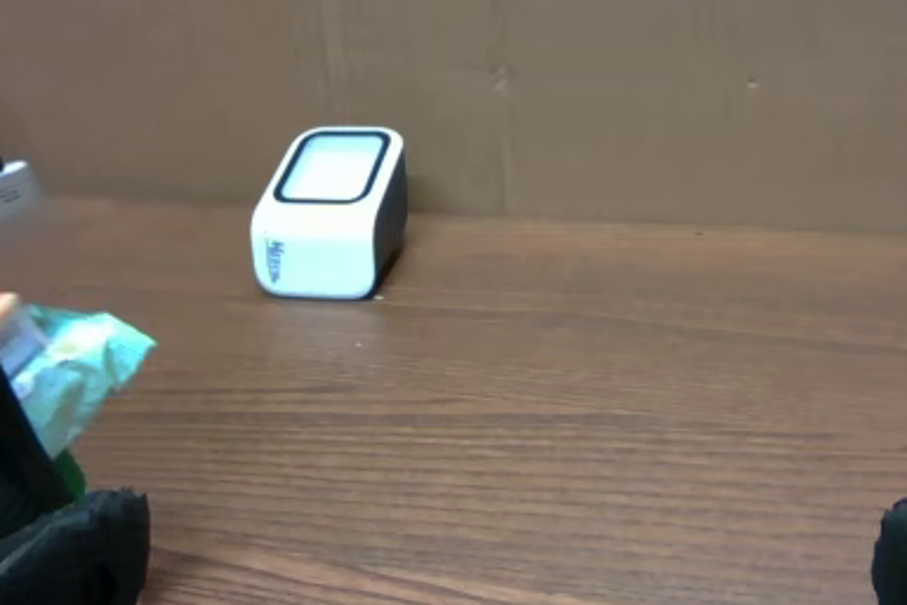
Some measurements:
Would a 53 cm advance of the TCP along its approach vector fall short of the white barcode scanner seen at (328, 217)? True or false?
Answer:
False.
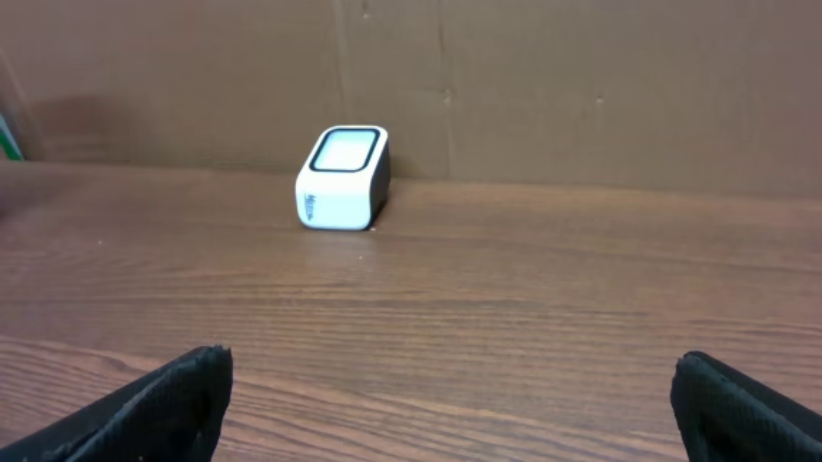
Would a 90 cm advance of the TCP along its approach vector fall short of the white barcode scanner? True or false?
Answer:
False.
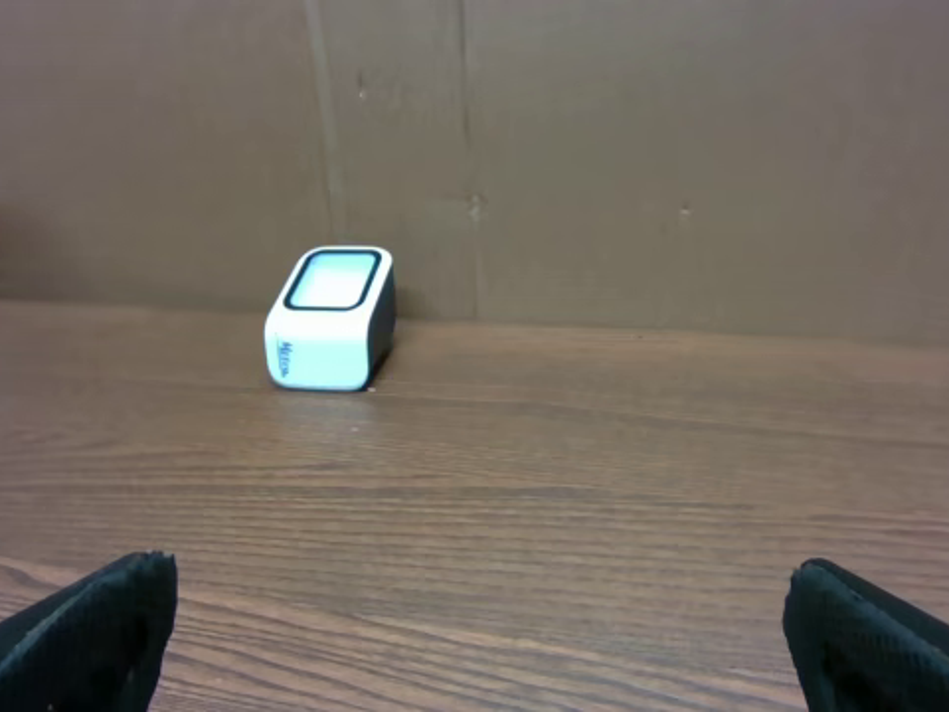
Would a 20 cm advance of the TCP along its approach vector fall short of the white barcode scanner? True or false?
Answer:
True.
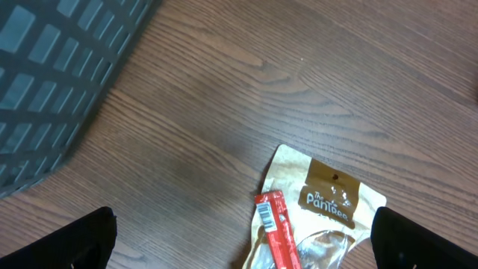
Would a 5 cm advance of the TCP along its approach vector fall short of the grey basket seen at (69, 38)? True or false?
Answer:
True.
